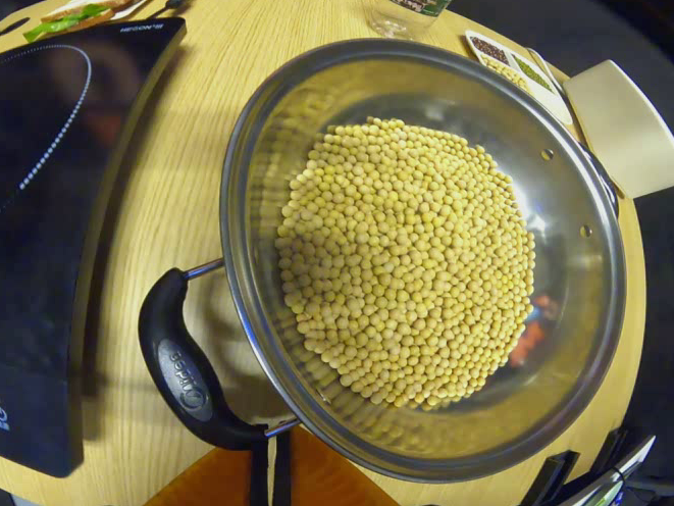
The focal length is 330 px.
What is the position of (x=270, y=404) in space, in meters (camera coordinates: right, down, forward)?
(-0.034, 0.096, 0.161)

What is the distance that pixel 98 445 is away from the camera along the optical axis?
12.0 cm

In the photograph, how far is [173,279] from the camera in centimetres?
10.8

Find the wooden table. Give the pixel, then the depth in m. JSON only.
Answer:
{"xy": [165, 186], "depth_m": 0.160}

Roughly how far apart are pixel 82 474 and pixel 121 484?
1.15 inches

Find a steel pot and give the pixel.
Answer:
(267, 124)

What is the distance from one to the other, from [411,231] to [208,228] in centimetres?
11.5

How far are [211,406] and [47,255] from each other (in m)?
0.114

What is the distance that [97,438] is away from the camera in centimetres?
12.1

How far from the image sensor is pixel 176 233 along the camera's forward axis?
0.158m

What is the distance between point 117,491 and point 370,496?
0.576 feet

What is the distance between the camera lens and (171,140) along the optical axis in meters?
0.165

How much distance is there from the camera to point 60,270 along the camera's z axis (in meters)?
0.111

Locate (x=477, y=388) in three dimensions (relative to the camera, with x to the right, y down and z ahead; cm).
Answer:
(9.4, 9.0, 17.7)

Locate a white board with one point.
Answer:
(629, 130)

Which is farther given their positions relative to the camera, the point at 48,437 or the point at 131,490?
the point at 131,490

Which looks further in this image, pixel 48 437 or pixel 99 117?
pixel 99 117

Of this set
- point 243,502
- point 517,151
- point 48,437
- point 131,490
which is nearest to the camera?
point 243,502

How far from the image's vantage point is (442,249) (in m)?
0.194

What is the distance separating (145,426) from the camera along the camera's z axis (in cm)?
13.4
